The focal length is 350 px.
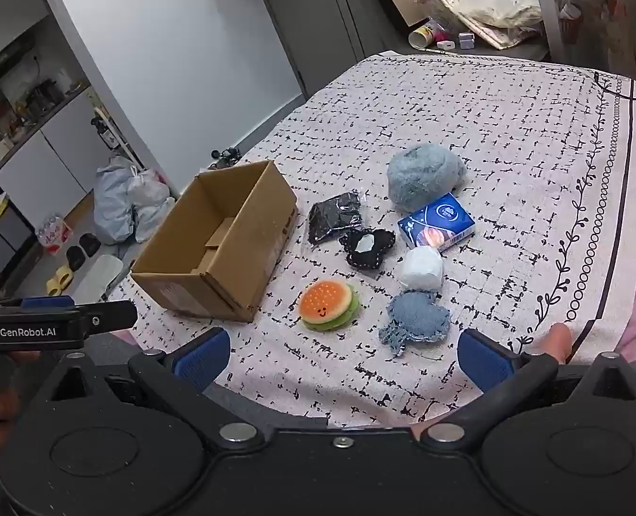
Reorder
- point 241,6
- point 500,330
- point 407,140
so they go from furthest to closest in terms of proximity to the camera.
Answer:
point 241,6 > point 407,140 > point 500,330

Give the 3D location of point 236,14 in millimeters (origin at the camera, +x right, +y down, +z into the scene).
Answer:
(-414, -1154, 1376)

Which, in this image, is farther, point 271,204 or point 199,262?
point 199,262

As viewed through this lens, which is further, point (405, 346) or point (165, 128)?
point (165, 128)

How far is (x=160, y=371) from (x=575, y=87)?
68.5 cm

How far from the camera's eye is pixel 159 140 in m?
1.376

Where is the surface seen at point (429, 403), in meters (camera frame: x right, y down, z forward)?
(0.091, 0.123, 0.269)

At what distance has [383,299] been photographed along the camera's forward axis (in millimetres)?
357

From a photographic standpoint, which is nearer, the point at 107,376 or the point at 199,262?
the point at 107,376

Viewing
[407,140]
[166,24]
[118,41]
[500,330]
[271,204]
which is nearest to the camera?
[500,330]

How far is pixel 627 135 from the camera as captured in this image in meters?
0.351

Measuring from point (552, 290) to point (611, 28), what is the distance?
2.879ft

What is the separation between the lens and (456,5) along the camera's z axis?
0.726 meters

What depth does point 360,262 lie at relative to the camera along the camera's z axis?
1.237ft

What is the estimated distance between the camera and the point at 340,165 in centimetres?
54.5

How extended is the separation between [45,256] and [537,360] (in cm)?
278.9

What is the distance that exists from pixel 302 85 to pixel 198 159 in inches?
28.57

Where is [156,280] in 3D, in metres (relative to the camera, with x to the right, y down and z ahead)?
(-0.191, 0.028, 0.389)

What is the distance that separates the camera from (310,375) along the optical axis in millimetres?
321

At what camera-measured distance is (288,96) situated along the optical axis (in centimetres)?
178.0

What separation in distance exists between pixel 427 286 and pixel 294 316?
152 mm

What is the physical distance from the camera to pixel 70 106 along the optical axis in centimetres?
185.0

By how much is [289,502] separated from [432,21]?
1.151 meters
